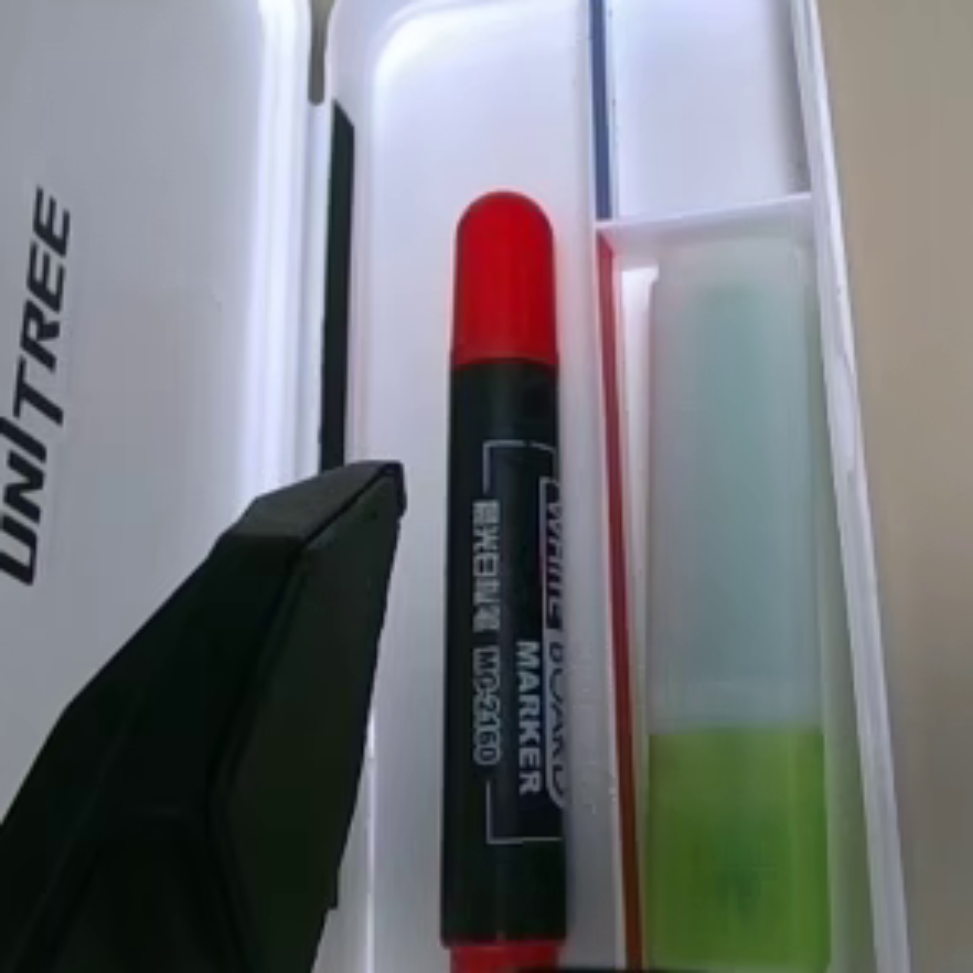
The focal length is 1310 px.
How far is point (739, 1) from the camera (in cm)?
23.1
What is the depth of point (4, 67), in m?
0.171
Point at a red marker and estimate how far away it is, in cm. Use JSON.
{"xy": [511, 706], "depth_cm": 19.0}
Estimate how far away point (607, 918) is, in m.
0.189
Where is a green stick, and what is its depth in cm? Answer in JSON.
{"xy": [736, 673], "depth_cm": 18.8}
